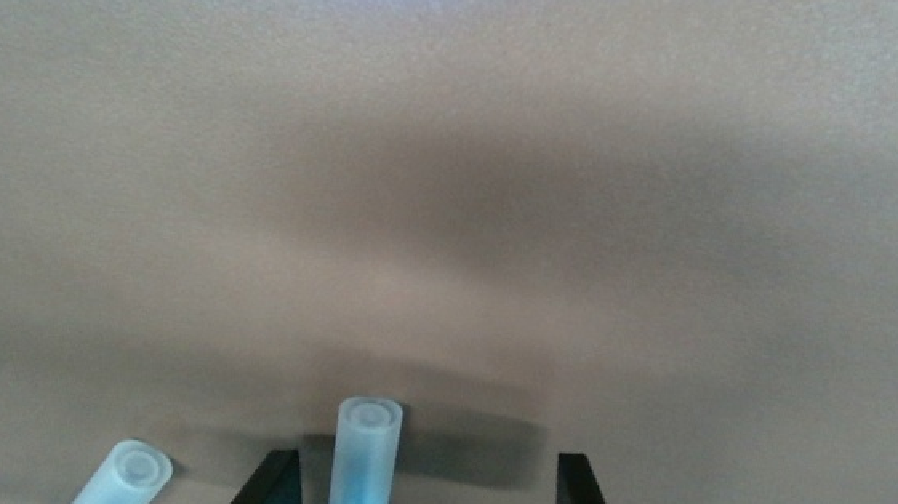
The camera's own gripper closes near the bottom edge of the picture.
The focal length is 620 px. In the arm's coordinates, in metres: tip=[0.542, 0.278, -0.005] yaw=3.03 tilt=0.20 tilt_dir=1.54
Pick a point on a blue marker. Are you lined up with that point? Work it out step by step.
Blue marker: pixel (368, 421)
Spot straight below the gripper: (433, 481)
Gap right in the image ≈ -0.015 m
Gap up in the image ≈ 0.024 m
Image right, in the arm's axes = (cos(yaw), sin(yaw)) = (cos(3.03), sin(3.03)) = (-0.994, 0.111)
Image up, in the arm's axes = (-sin(yaw), cos(yaw)) = (-0.111, -0.994)
Move = gap right · image right + gap up · image up = -0.015 · (-0.994, 0.111) + 0.024 · (-0.111, -0.994) = (0.012, -0.026) m
New position = tip + move = (0.542, 0.278) + (0.012, -0.026) = (0.554, 0.252) m
Length of the move = √(0.012² + (-0.026)²) = 0.029 m
Lined up (within 0.02 m)? 0.029 ≥ 0.02, so no
